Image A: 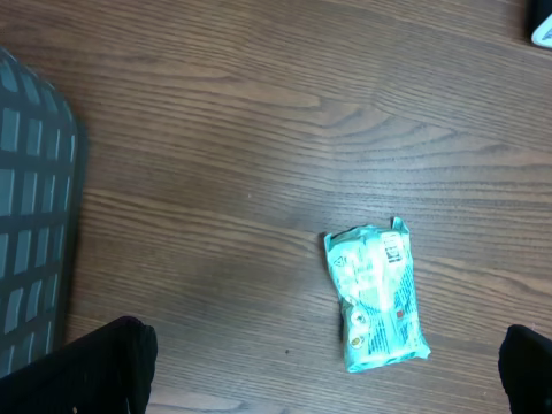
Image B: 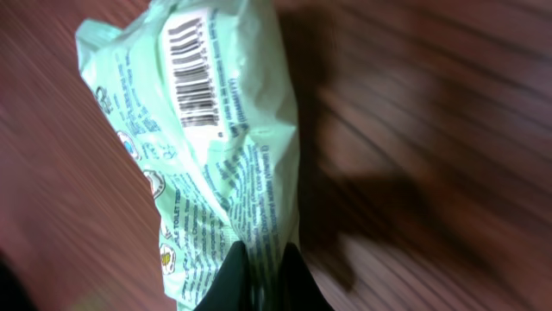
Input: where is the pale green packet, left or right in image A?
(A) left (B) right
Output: B
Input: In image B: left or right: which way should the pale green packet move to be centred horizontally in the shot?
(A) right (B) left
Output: A
